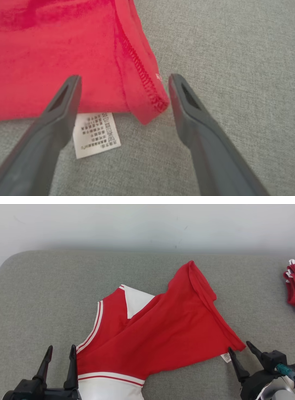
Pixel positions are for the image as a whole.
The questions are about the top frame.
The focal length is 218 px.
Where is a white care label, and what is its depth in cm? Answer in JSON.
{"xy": [96, 133], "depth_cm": 13.3}
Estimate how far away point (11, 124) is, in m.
0.141
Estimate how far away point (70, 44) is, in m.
0.174
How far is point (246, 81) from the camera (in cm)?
15.8
